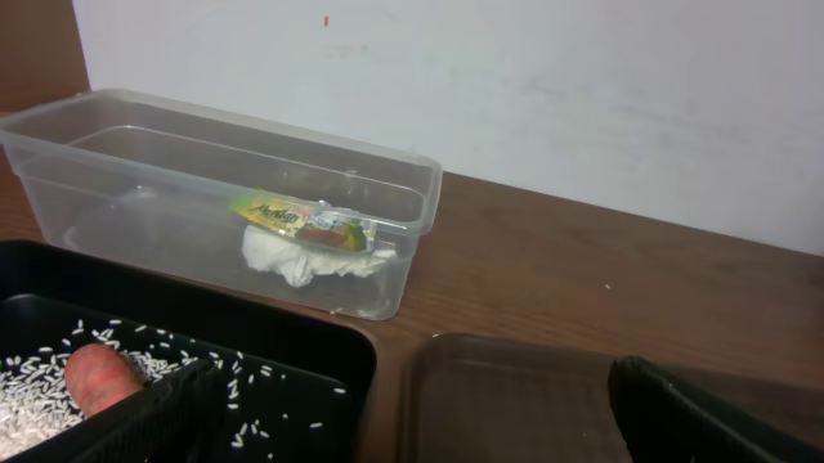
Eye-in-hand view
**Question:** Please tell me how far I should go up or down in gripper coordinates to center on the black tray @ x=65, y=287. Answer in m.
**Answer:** 0.085 down

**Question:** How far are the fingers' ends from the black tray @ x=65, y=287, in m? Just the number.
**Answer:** 0.301

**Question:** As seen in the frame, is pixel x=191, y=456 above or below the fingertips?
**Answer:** below

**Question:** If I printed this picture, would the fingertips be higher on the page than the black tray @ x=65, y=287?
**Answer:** no

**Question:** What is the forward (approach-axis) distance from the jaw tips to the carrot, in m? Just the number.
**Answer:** 0.090

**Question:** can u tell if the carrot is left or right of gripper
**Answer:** left

